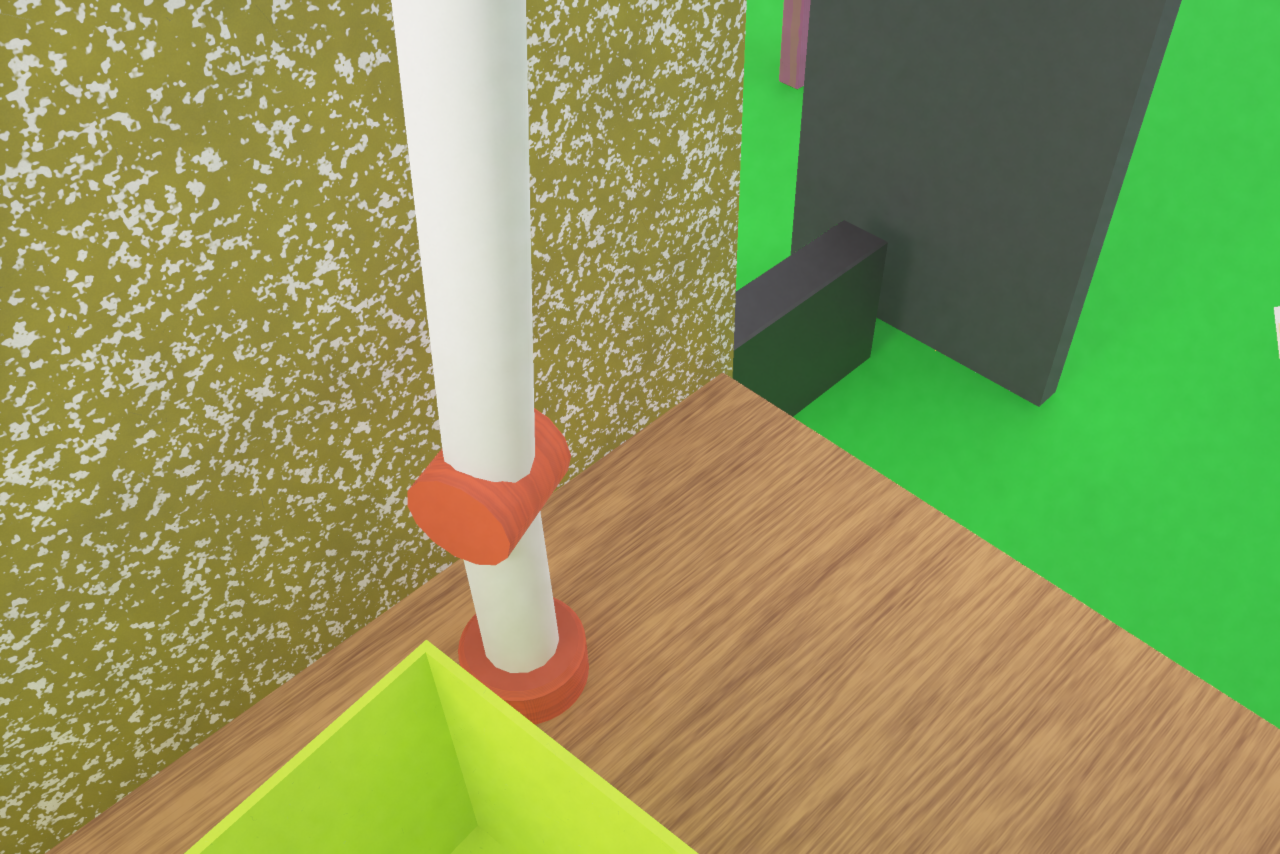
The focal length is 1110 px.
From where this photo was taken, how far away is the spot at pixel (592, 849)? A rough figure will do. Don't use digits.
four hundred eighty-four millimetres
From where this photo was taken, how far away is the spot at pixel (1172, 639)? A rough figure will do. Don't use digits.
one thousand five hundred fifty-two millimetres
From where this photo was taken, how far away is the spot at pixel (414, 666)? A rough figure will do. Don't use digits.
four hundred seventy-eight millimetres
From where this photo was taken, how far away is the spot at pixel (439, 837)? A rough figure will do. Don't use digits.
five hundred sixty-nine millimetres
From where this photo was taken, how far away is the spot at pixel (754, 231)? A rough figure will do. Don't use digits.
two thousand two hundred sixty-seven millimetres
